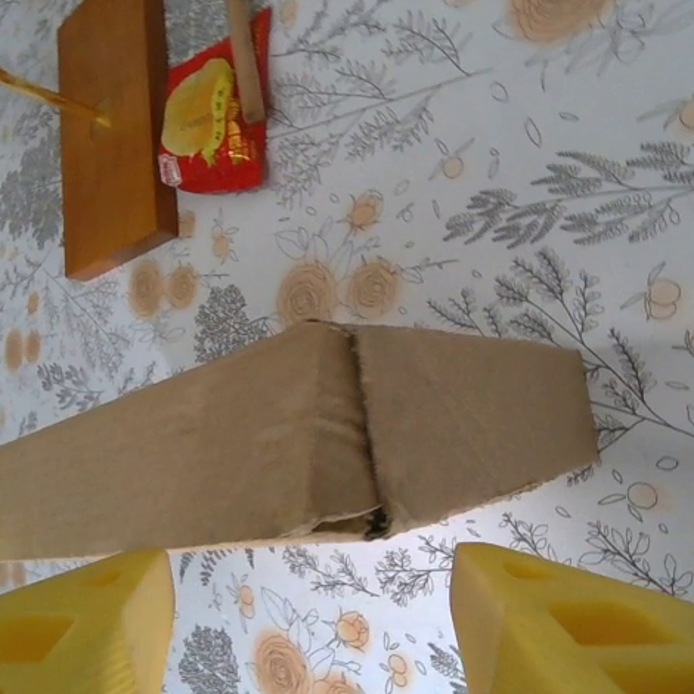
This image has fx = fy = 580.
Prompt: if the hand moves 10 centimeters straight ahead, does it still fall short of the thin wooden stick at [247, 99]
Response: Yep

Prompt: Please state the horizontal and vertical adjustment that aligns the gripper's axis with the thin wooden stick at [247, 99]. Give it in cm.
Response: Adjust 3.0 centimeters to the left and 6.5 centimeters up.

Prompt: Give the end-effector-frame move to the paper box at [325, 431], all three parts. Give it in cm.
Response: Go 0.2 centimeters to the right, 1.7 centimeters up and 1.6 centimeters forward.

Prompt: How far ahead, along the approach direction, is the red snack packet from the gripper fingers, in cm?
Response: 27.3 centimeters.

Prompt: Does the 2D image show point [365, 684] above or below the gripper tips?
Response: In the 2D image, point [365, 684] is below the gripper tips.

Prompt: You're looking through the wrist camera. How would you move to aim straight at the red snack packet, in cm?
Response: 5.3 centimeters to the left and 3.6 centimeters up should do it.

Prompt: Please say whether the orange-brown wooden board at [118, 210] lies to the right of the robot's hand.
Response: Nope

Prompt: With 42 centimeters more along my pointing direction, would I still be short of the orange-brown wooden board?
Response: Nope

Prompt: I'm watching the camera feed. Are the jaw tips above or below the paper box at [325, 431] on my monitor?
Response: The jaw tips appear below the paper box at [325, 431] in the frame.

